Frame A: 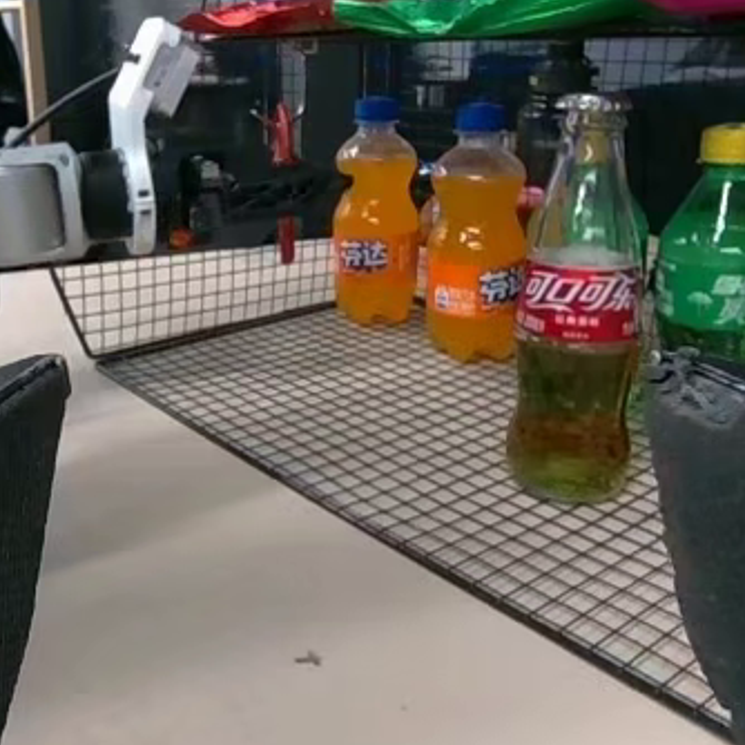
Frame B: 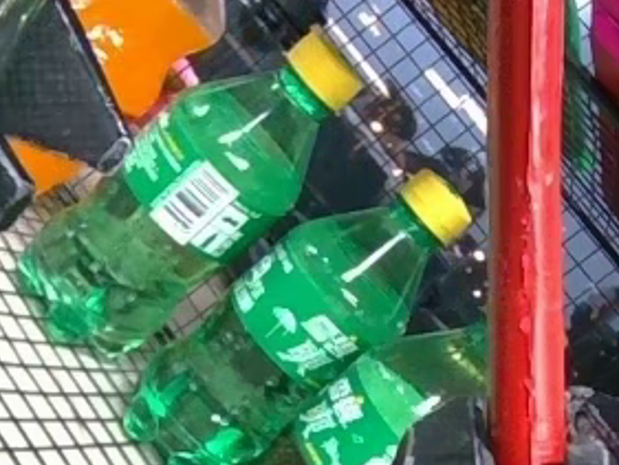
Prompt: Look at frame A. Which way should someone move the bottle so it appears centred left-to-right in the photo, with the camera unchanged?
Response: Left

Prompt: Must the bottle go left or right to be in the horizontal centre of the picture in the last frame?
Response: Right

